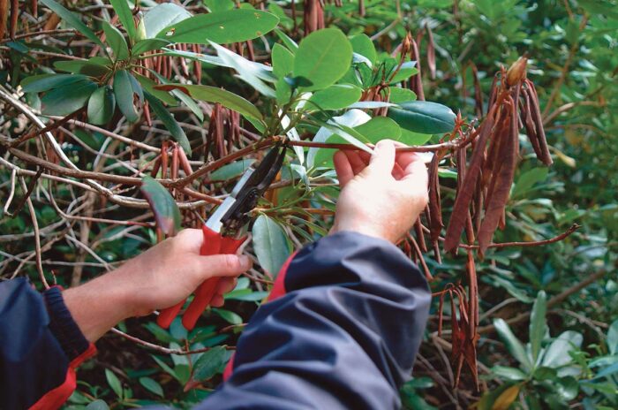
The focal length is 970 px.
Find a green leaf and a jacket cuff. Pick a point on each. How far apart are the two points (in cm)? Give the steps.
Green leaf: pixel (221, 26), depth ≈ 105.7 cm
Jacket cuff: pixel (64, 324), depth ≈ 92.7 cm
Offset across the image ≈ 33.8 cm
Depth offset = 105.7 − 92.7 = 13.0 cm
Total distance = √(offset across the image² + depth offset²) = √(33.8² + 13.0²) = 36.2 cm
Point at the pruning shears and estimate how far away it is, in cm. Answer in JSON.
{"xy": [229, 231], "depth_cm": 96.3}
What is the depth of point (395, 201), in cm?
91.2
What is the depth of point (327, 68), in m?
0.895
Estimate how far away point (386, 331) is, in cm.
83.1
